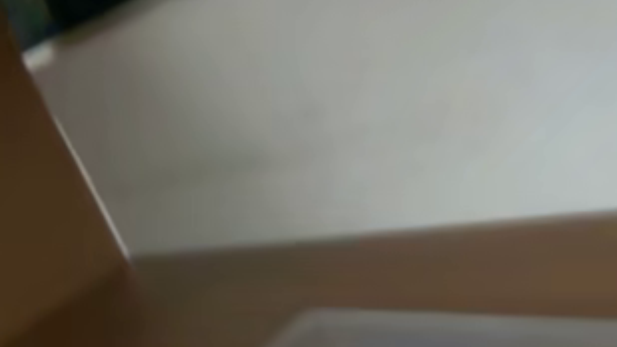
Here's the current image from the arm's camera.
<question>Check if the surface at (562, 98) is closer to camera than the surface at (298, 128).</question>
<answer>yep</answer>
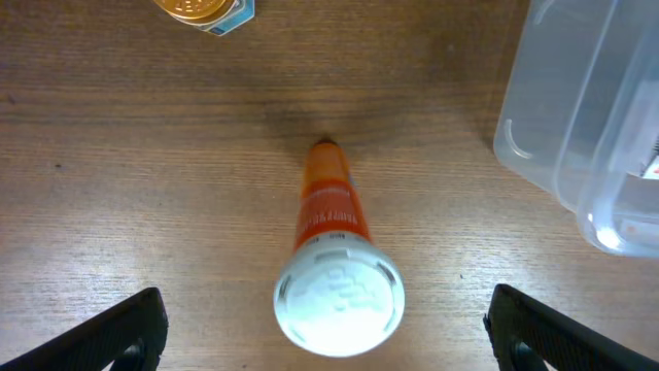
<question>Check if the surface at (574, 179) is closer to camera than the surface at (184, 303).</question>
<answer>yep</answer>
